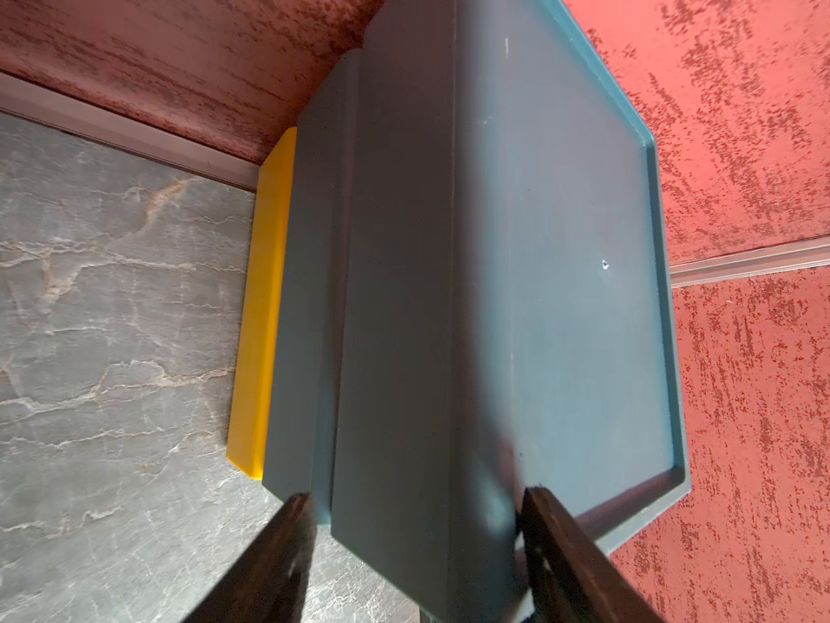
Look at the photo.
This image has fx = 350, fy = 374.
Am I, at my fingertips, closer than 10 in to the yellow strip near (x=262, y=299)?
yes
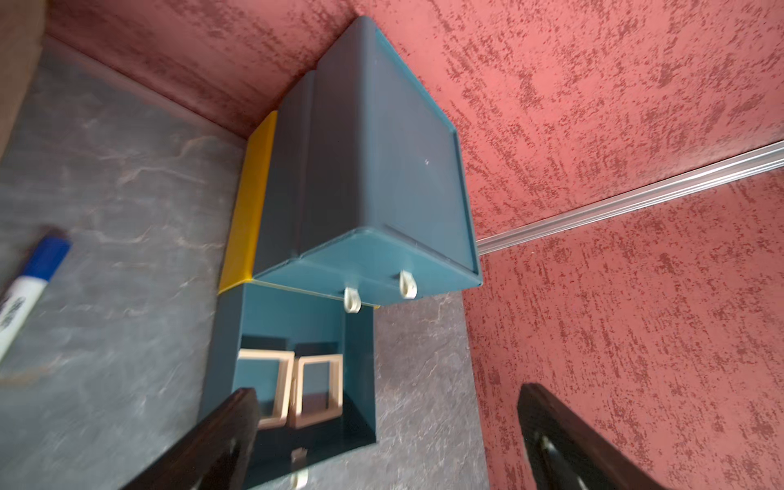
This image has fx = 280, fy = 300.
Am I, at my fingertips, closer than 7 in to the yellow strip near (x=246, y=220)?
no
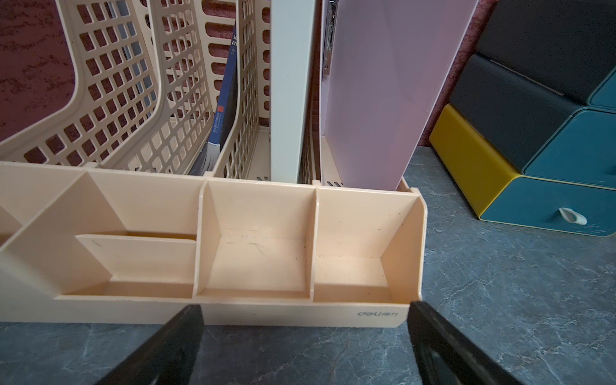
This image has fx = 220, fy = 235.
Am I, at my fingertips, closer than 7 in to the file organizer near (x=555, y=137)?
no
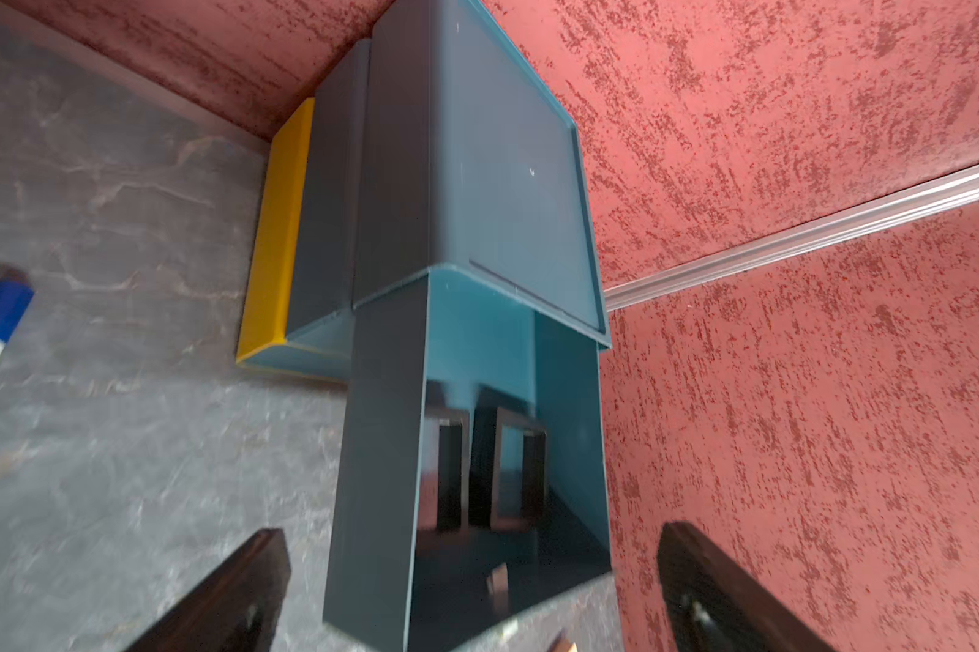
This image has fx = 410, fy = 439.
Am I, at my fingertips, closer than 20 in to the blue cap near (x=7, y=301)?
yes
